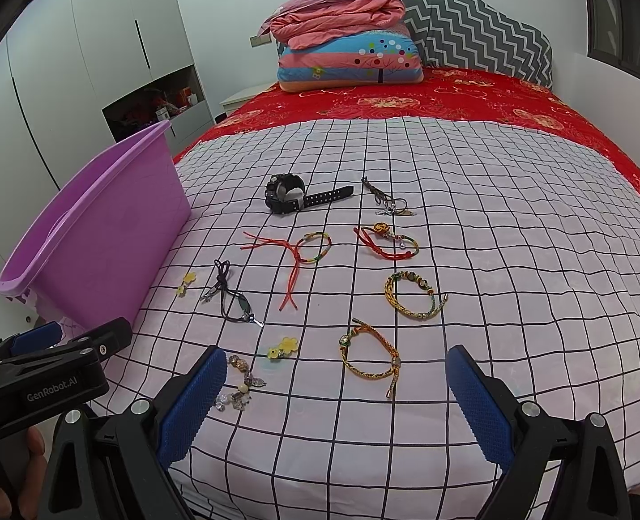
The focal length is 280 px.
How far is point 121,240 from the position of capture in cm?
29.9

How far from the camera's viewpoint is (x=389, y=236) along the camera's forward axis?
0.346m

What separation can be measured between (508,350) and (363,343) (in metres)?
0.148

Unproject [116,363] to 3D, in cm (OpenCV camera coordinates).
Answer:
(-28.3, 13.4, 28.1)

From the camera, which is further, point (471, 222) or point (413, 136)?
point (413, 136)

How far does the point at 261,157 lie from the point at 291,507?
62.6 cm

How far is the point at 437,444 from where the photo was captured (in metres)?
0.170

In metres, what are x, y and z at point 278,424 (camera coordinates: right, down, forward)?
(-0.039, 0.145, 0.210)

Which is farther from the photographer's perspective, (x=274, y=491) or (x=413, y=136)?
(x=413, y=136)

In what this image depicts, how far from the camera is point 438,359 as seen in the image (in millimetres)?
224

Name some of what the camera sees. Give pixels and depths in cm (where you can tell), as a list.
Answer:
- white checked sheet (491, 251): 30.1 cm
- grey chevron cushion (483, 36)
- colourful pillow (351, 62): 92.4 cm
- red floral bedspread (491, 103): 78.1 cm

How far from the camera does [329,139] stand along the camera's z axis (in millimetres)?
598

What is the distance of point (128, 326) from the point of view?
0.140m

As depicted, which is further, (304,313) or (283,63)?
(283,63)

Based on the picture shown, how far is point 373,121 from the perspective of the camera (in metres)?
0.664

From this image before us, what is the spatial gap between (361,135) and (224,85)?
203.7 centimetres

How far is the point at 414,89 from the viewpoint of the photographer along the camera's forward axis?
36.86 inches

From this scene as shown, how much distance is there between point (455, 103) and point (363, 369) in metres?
0.949
